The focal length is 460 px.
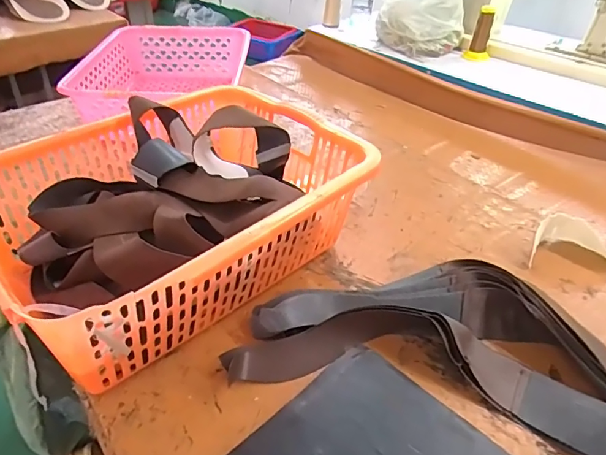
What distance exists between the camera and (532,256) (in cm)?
67.0

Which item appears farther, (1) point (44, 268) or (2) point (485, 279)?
(2) point (485, 279)

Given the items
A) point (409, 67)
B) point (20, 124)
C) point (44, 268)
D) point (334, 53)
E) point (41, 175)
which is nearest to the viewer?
point (44, 268)

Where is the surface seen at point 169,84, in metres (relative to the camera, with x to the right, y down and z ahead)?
(-0.326, -0.347, 1.101)

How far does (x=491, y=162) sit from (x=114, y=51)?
2.789ft

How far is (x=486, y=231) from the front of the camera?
71.7 cm

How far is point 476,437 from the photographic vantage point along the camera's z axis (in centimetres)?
43.9

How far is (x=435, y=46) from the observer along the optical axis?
1.150 m

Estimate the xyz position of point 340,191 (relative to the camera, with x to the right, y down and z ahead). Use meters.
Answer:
(0.041, -0.040, 0.516)

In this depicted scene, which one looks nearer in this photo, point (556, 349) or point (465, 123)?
point (556, 349)

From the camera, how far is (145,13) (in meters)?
1.986

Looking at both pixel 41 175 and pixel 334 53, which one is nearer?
pixel 41 175

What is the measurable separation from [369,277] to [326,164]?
163 mm

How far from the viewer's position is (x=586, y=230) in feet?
2.143

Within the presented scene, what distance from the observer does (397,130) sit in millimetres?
1023

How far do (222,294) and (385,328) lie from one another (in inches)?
7.69

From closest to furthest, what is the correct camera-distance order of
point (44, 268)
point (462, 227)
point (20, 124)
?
point (44, 268), point (462, 227), point (20, 124)

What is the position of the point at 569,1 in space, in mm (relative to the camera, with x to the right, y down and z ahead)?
(1128, -962, 2068)

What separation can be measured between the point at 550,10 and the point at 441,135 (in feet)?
5.083

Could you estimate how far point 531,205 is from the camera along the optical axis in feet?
2.705

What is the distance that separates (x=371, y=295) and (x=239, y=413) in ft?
0.685

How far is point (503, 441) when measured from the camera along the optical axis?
453 mm

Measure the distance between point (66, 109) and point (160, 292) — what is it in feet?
2.616
